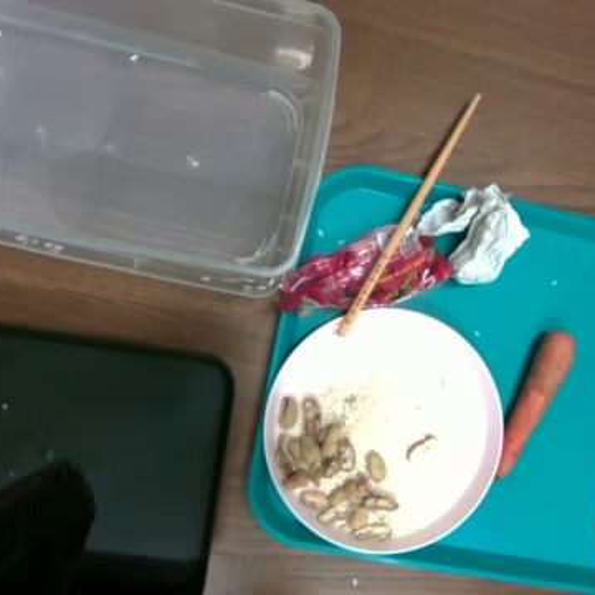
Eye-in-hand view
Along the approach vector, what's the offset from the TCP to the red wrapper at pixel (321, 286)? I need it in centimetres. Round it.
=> 30 cm.
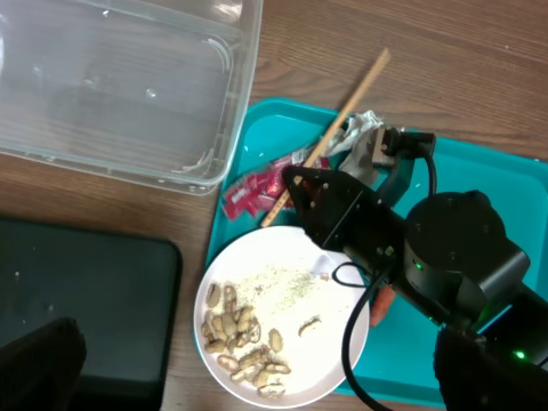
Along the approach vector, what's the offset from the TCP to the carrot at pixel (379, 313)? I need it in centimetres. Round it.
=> 25 cm.
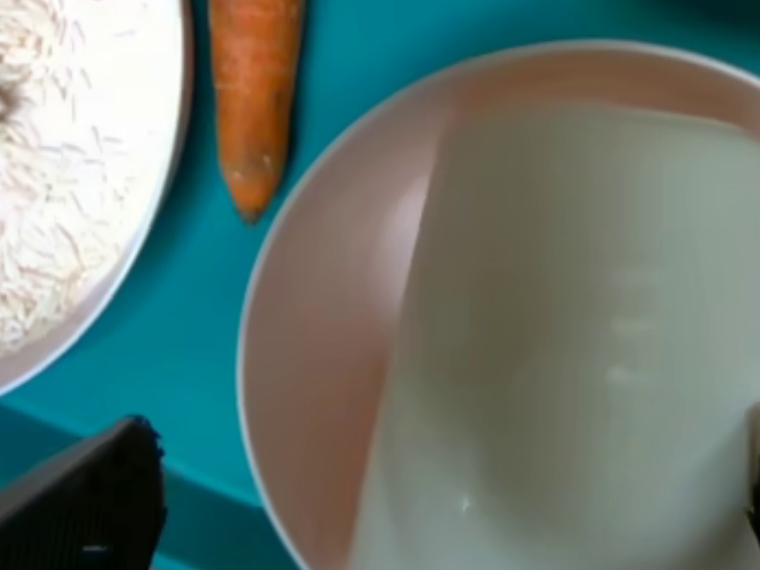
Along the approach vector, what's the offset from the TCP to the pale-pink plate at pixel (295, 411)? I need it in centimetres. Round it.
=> 3 cm.
